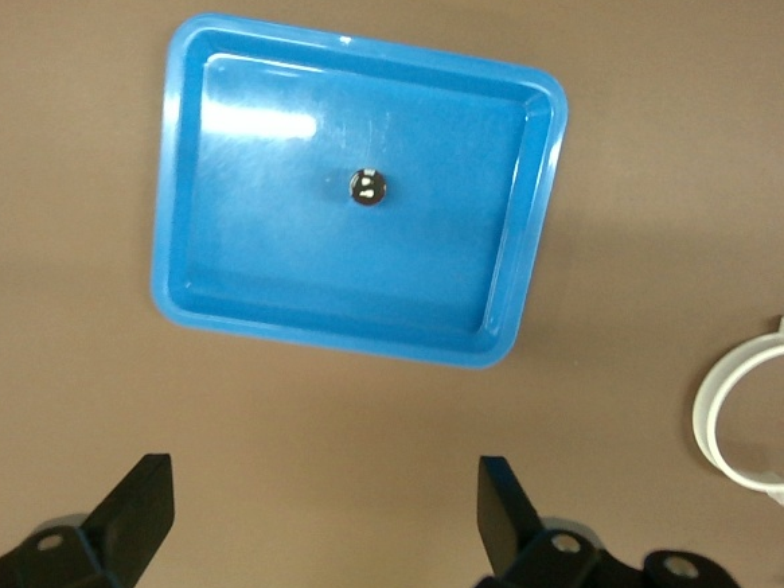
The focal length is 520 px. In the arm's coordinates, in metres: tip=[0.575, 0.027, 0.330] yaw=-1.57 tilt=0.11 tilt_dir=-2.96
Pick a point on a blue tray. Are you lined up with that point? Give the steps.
Blue tray: at (270, 249)
Going straight down, the gripper lands at: (339, 286)
Gap right in the image ≈ -0.063 m
Gap up in the image ≈ 0.036 m
Image right, in the arm's axes = (cos(yaw), sin(yaw)) = (cos(-1.57), sin(-1.57)) = (0.001, -1.000)
Image up, in the arm's axes = (-sin(yaw), cos(yaw)) = (1.000, 0.001)
Move = gap right · image right + gap up · image up = -0.063 · (0.001, -1.000) + 0.036 · (1.000, 0.001) = (0.036, 0.063) m
New position = tip + move = (0.575, 0.027) + (0.036, 0.063) = (0.611, 0.090) m
Distance to move = √(0.036² + 0.063²) = 0.073 m
Lined up (within 0.02 m)? 0.073 ≥ 0.02, so no
